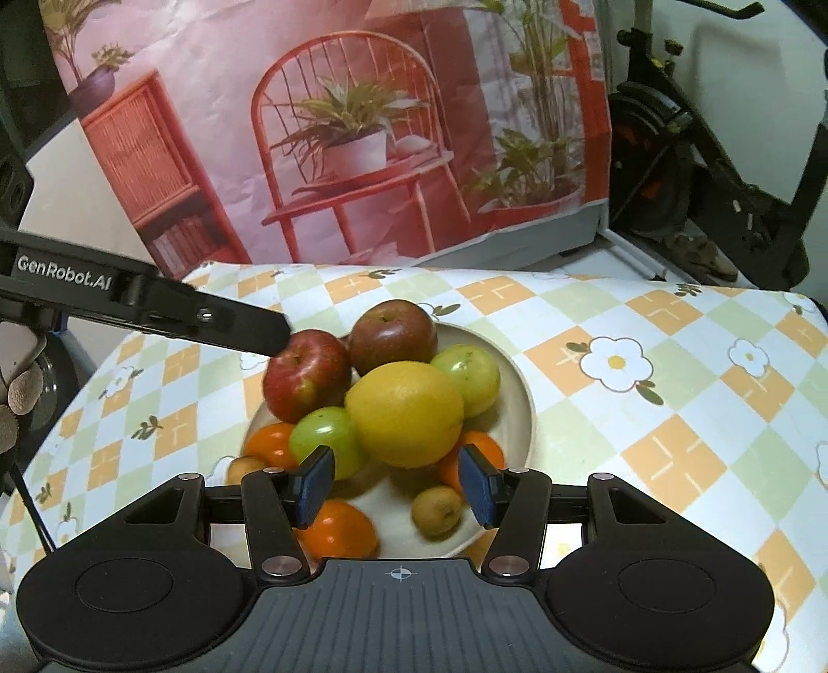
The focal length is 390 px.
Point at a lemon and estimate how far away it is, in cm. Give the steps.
Pixel: (403, 407)
Opposite edges: (356, 433), (459, 394)
Apparent span = sqrt((459 - 356)**2 + (433 - 394)**2) = 110 px
True span ~ 5.7 cm
Depth = focal length * true span / apparent span = 390 * 5.7 / 110 = 20.2 cm
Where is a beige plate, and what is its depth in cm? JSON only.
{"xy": [383, 492], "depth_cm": 22.9}
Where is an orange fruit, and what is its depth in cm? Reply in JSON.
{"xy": [446, 466], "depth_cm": 20.5}
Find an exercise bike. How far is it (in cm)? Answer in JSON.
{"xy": [660, 183], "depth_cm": 83.7}
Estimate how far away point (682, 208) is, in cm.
81.0
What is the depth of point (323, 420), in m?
0.221
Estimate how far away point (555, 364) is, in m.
0.267
